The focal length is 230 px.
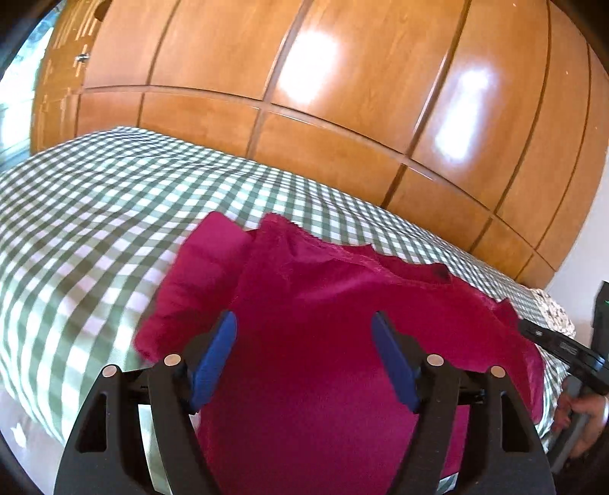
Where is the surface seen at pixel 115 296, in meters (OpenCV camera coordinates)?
(-0.138, 0.031, 0.129)

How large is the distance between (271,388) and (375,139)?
58.6cm

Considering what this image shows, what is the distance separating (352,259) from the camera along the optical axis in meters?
0.234

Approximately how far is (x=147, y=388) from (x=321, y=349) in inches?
4.75

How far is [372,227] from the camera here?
402mm

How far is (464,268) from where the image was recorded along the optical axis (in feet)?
1.399

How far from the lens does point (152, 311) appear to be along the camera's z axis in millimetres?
135

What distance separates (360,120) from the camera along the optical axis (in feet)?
1.675

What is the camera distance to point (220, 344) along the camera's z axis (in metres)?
0.094

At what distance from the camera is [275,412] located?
0.375ft

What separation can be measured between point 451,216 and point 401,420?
67.6cm

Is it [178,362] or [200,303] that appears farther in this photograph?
[200,303]

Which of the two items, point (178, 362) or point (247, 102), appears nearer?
point (178, 362)

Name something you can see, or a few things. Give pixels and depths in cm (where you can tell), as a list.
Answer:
- checked bedspread [95,213]
- red cloth [342,312]: 19.0 cm

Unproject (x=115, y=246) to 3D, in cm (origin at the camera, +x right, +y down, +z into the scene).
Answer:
(-17.3, -0.6, 16.4)

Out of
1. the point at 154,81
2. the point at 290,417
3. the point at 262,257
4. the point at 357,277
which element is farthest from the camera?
the point at 154,81

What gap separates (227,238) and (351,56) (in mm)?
541

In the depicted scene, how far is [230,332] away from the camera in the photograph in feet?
0.349
